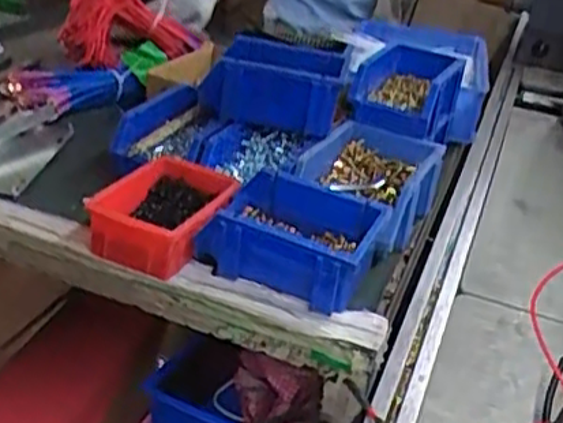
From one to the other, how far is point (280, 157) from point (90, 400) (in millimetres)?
544

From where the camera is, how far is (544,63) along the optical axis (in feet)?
4.745

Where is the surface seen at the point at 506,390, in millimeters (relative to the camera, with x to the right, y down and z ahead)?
(198, 158, 685)

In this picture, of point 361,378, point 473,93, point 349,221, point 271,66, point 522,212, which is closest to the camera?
point 361,378

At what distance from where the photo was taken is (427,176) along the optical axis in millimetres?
870

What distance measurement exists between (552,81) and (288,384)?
832 millimetres

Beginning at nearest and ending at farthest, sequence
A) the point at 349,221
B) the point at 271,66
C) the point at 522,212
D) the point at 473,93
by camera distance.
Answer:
the point at 349,221 < the point at 271,66 < the point at 522,212 < the point at 473,93

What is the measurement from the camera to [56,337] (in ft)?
3.888

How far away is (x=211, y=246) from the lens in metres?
0.739

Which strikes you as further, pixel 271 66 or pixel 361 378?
pixel 271 66

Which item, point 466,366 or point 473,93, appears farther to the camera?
point 473,93

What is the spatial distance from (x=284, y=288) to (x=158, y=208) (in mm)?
164

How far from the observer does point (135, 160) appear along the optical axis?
85.1cm

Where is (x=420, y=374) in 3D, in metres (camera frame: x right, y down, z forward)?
(0.125, 0.146, 0.699)

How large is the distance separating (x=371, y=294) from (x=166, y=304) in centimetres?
19.8

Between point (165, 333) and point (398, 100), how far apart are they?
46.4 centimetres

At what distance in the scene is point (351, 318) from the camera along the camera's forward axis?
0.700 meters

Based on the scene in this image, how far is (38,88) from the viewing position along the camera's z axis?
3.196 feet

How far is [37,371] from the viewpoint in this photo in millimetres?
1201

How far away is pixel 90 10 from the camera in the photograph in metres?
1.113

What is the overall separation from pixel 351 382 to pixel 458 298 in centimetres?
19.4

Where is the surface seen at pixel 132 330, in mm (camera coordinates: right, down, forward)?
(-219, 176, 1147)
